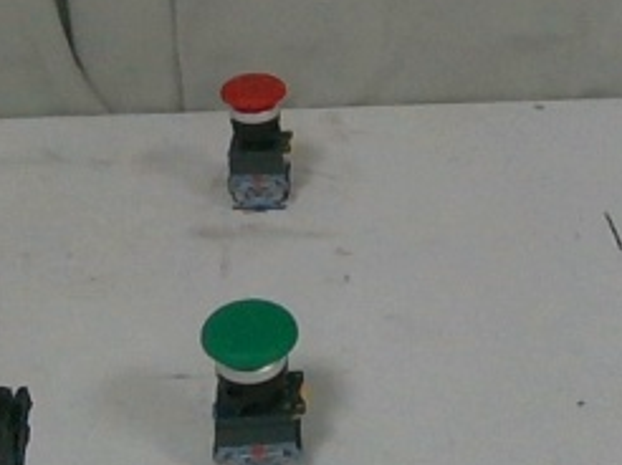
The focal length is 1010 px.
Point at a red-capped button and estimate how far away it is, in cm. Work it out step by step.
Location: (249, 92)
Edge pixels: (221, 93), (284, 93)
Size in the image = 284 - 221 = 63 px
Physical size: about 3.6 cm
Depth = focal length * physical size / size in the image = 1010 * 3.6 / 63 = 57.7 cm
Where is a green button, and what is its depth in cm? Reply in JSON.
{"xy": [249, 332], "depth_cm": 39.4}
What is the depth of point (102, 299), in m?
0.54
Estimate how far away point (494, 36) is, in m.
0.67
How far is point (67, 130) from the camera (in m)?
0.70
